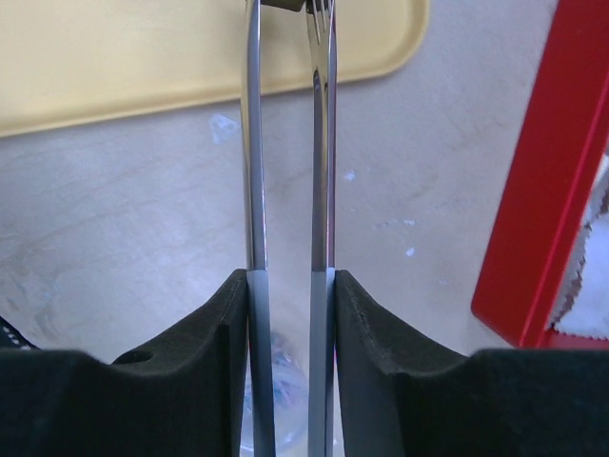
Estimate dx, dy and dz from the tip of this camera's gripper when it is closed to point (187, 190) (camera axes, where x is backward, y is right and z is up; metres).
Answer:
(-0.100, -0.066, 0.040)

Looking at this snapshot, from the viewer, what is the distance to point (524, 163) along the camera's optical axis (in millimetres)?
276

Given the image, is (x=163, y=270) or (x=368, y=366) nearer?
(x=368, y=366)

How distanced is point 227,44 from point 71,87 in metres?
0.09

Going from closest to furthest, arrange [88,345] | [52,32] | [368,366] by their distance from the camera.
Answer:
[368,366] < [52,32] < [88,345]

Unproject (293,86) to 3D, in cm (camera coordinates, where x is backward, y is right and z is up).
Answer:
(-23.5, -0.6, 8.0)

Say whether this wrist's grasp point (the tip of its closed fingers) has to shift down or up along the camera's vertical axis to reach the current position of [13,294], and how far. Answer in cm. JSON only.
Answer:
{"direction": "down", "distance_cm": 2.3}

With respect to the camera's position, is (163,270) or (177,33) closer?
(177,33)

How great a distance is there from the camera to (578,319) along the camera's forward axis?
1.050 feet

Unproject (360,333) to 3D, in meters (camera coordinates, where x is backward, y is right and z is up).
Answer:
(-0.090, 0.012, -0.023)

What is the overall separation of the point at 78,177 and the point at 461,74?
0.791ft

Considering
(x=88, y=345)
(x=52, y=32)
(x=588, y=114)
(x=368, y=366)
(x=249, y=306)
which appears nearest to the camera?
(x=368, y=366)

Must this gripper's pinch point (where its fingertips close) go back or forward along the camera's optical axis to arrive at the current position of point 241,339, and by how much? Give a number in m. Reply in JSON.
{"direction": "back", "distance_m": 0.032}

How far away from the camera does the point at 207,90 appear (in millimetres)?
233

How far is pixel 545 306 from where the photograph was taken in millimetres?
251

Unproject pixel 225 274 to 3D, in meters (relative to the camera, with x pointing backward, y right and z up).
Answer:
(-0.269, -0.052, -0.030)

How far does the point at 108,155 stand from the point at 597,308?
14.27 inches

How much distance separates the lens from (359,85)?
0.25 m

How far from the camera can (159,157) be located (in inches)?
9.48

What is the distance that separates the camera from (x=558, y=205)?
0.25 metres

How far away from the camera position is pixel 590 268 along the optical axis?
12.06 inches

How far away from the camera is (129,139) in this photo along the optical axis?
235 mm

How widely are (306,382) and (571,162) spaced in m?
0.22

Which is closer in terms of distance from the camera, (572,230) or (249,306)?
(249,306)

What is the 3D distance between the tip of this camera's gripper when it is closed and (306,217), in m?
0.12

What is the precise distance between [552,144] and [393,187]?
0.10 m

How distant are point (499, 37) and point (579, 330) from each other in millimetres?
228
